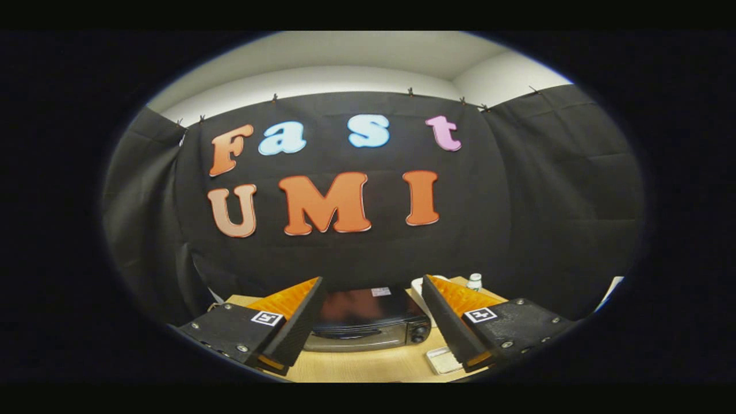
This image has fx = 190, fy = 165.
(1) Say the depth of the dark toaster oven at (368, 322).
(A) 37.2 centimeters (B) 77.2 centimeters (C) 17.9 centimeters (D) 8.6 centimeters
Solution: A
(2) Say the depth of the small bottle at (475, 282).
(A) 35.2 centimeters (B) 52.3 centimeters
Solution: B
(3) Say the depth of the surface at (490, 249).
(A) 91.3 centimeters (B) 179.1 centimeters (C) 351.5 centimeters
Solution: A
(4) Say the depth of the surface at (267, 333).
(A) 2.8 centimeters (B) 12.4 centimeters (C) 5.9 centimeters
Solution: C
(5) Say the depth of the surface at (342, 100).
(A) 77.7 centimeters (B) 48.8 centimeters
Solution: A
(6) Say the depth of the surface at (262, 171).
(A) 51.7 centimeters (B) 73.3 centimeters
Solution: B
